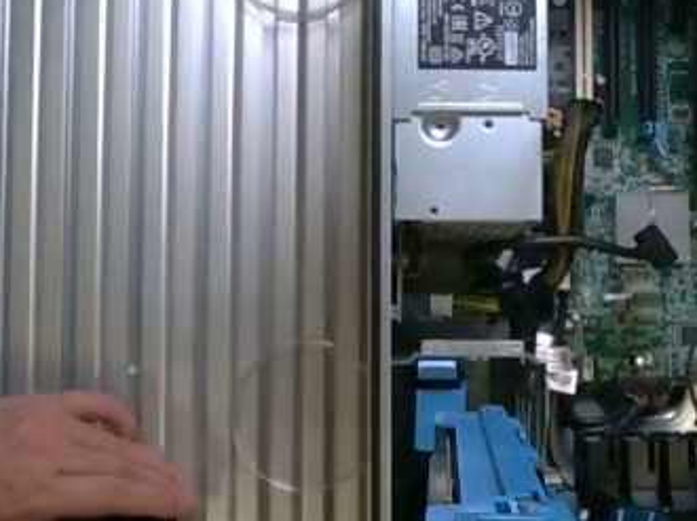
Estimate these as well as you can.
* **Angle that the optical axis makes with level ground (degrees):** 84
